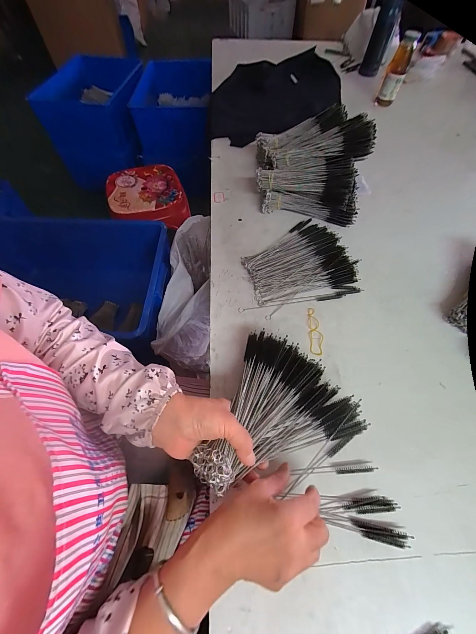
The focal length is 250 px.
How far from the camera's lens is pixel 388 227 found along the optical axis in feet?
1.839

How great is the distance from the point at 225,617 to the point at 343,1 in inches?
111.93

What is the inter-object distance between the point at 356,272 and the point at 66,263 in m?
0.960

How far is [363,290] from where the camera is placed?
18.66 inches

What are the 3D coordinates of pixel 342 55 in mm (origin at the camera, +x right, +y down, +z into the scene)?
(425, -1061, 1027)

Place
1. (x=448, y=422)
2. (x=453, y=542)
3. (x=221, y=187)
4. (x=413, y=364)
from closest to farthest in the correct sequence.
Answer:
(x=453, y=542)
(x=448, y=422)
(x=413, y=364)
(x=221, y=187)

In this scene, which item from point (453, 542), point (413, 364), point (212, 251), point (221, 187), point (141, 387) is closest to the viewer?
point (141, 387)

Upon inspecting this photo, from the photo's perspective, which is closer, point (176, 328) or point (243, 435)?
point (243, 435)

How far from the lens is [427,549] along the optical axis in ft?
0.974

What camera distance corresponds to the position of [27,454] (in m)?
0.178

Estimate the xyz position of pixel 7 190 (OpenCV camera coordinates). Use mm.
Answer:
(-1154, -633, 1268)

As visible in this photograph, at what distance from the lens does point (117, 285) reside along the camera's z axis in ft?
3.184

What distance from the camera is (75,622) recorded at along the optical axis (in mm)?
236

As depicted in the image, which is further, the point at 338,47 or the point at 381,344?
the point at 338,47

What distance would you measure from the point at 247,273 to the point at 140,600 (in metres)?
0.444

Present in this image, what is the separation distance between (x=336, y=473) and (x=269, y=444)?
10.7 cm

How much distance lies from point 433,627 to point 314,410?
0.240 metres

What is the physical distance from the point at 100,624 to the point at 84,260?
956mm

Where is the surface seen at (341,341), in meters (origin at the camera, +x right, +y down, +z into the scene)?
(0.176, 0.042, 0.430)

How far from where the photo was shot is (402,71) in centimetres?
77.1

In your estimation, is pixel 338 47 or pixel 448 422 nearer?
pixel 448 422

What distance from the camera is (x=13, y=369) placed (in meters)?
0.191

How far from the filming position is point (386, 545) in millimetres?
296
